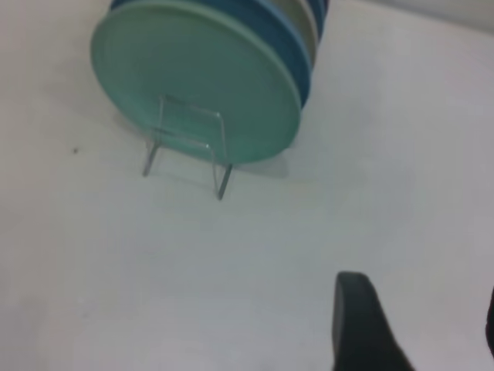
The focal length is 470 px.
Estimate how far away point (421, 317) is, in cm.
47.0
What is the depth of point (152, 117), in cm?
46.9
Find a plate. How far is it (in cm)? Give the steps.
Pixel: (181, 49)
Opposite edges: (91, 40), (299, 112)
Span in pixels = √((299 - 91)² + (112 - 40)²) = 220 px
Physical span ≈ 18.2 cm
Depth = focal length × physical span / span in pixels = 470 × 18.2 / 220 = 38.9 cm
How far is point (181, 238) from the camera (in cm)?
47.8
